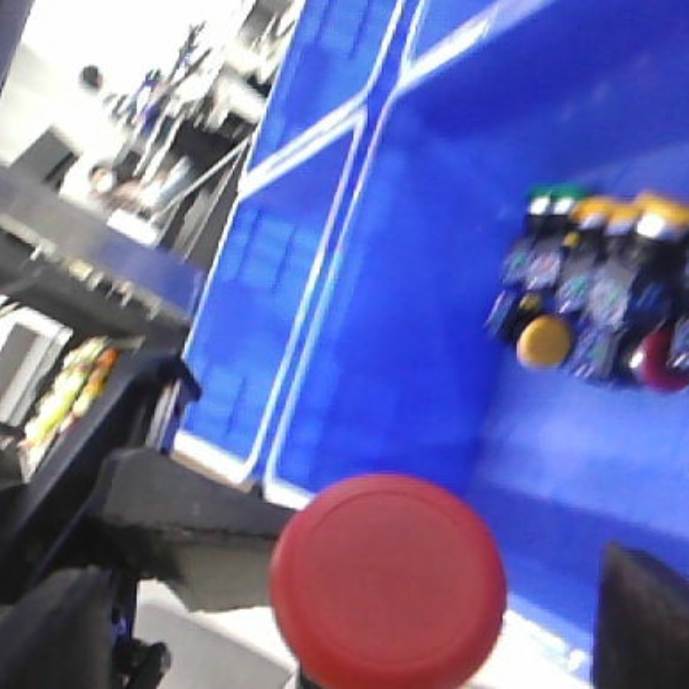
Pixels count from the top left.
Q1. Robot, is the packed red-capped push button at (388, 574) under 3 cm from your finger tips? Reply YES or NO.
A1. YES

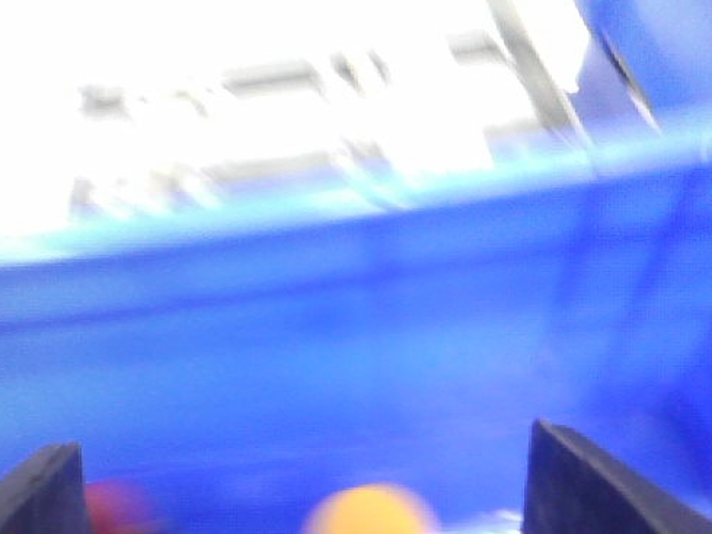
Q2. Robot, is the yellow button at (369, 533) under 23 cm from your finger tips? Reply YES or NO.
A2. YES

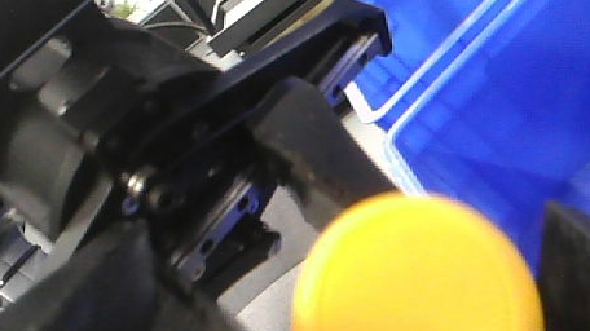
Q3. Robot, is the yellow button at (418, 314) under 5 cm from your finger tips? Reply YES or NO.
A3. YES

